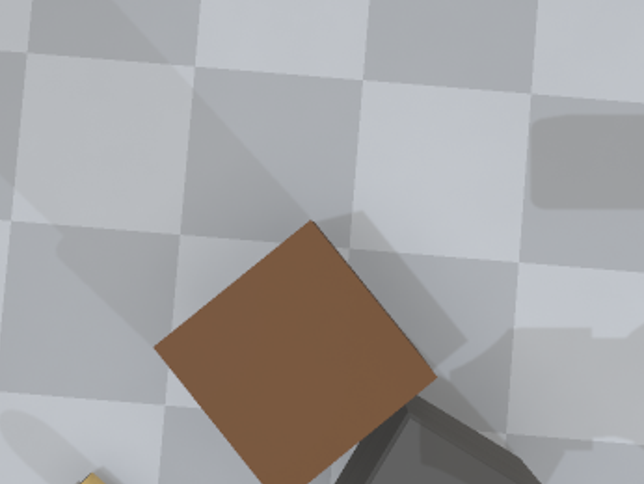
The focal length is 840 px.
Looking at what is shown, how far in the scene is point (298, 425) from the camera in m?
0.227

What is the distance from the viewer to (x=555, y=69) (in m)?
0.279

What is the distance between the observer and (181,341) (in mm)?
227

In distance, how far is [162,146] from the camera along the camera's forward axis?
281mm

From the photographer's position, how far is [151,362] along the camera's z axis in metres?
0.282

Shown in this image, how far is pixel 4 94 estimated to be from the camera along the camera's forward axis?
0.281 m

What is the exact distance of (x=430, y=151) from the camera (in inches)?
11.00
